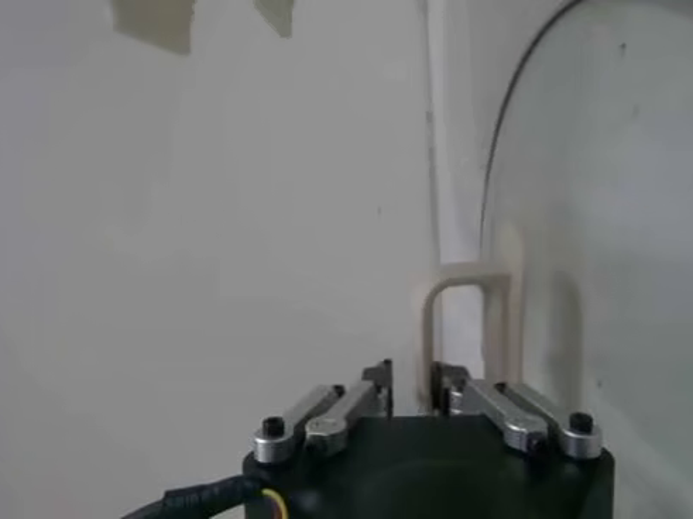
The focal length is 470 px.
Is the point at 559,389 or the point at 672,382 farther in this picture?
the point at 559,389

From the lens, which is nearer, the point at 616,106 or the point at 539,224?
the point at 616,106

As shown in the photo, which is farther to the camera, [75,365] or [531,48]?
[75,365]

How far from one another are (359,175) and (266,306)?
0.678 ft

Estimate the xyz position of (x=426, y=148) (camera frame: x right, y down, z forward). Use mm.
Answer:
(98, -134, 555)

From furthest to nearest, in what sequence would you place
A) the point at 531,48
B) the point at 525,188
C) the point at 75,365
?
1. the point at 75,365
2. the point at 525,188
3. the point at 531,48

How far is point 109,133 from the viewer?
0.571 meters

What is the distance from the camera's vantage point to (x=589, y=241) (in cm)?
18.4

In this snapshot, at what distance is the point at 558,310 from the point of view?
22.9 cm

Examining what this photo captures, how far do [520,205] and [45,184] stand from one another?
56.7cm

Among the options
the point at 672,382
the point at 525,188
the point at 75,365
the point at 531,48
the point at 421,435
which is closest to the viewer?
the point at 672,382

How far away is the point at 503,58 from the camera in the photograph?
0.274 meters

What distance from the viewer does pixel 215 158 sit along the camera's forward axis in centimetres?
57.2

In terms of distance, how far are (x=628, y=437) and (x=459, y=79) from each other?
0.314m

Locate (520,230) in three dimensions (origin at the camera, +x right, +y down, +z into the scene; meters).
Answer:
(0.102, -0.017, 0.264)

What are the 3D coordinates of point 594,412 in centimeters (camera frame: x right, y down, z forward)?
(10.7, 6.6, 19.0)

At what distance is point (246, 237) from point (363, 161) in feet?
0.570

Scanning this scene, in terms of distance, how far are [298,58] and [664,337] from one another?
503 millimetres

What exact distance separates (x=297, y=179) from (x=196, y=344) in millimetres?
255

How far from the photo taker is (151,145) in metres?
0.572

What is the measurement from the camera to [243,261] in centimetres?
59.9

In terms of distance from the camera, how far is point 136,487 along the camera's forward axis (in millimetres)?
680

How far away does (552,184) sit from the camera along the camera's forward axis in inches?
8.45
